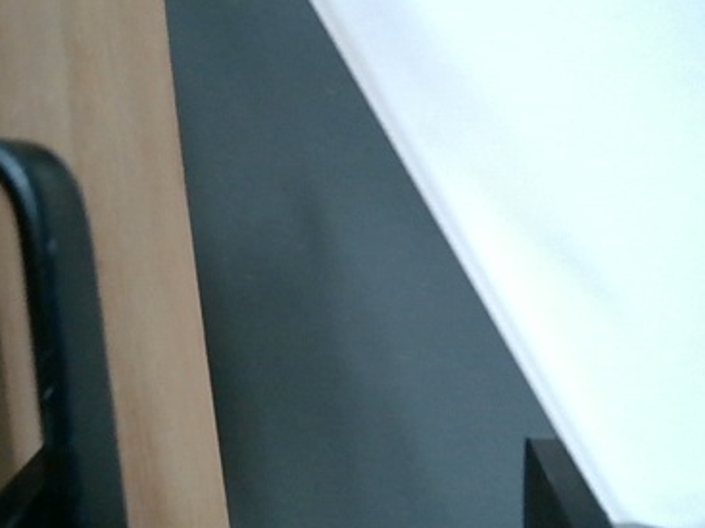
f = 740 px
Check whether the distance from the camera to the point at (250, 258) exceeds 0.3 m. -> Yes.
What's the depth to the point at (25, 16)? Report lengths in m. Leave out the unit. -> 0.189
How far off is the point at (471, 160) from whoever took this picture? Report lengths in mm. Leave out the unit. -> 363
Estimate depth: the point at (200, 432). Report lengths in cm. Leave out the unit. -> 23.4
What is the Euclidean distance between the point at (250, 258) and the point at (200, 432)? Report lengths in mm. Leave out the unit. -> 180
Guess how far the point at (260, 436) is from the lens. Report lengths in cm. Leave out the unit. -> 41.6
